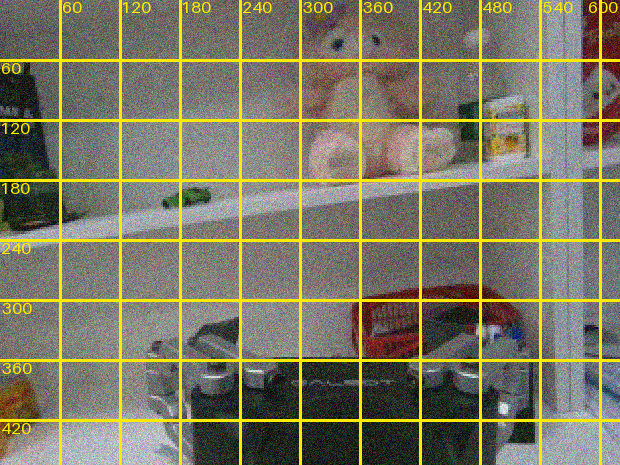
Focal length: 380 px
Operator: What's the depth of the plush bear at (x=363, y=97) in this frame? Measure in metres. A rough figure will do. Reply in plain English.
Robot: Roughly 0.56 metres.
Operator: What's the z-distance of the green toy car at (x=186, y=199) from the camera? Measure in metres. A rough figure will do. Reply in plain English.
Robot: Somewhere near 0.54 metres.
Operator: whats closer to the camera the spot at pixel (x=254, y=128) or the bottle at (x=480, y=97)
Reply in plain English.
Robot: The bottle at (x=480, y=97) is closer to the camera.
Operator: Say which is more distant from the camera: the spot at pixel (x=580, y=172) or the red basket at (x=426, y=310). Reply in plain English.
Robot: My answer is the red basket at (x=426, y=310).
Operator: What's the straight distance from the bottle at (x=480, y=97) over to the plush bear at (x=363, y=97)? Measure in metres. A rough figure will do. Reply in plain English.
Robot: Close to 0.16 metres.
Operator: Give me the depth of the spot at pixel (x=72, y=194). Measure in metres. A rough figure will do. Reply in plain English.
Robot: 0.71 metres from the camera.
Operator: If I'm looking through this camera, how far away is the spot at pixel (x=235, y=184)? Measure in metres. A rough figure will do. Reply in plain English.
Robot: It's about 0.70 metres away.
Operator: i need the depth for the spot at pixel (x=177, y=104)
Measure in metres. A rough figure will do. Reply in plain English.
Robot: I'd estimate 0.68 metres.
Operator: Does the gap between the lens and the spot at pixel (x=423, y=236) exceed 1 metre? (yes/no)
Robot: No
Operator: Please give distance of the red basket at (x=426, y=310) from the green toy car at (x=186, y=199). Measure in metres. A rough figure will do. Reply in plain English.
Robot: About 0.48 metres apart.
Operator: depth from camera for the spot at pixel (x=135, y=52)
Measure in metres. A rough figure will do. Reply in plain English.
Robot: Estimated at 0.66 metres.
